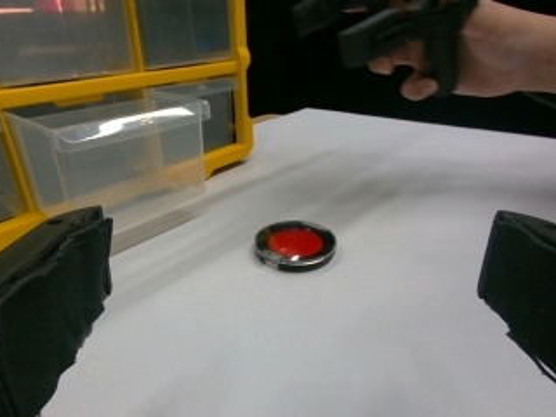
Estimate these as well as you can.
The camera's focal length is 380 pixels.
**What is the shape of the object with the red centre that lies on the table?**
The object is round and flat, like a disc.

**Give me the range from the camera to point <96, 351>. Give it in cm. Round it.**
20

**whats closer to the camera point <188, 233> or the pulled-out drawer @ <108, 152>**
pulled-out drawer @ <108, 152>

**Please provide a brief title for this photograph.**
Robotic gripper workspace beside a drawer organizer

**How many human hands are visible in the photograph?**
One hand

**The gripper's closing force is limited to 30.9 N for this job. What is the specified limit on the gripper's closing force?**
30.9 N

